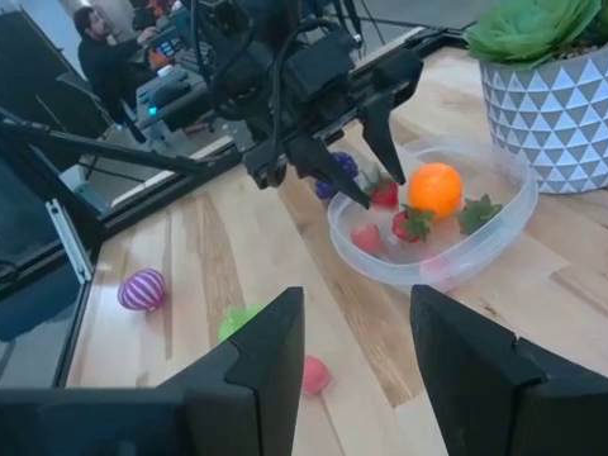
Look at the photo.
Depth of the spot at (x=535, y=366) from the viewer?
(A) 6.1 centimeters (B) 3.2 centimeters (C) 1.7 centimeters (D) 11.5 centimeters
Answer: A
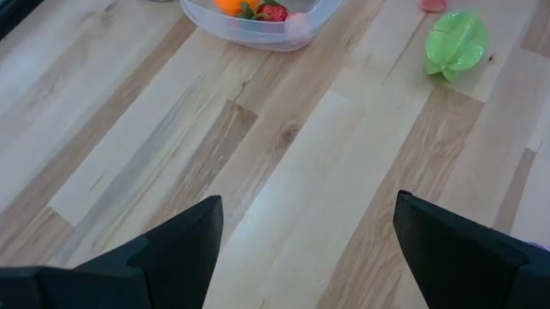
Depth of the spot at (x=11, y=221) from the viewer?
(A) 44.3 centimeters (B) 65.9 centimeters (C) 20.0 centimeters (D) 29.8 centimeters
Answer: D
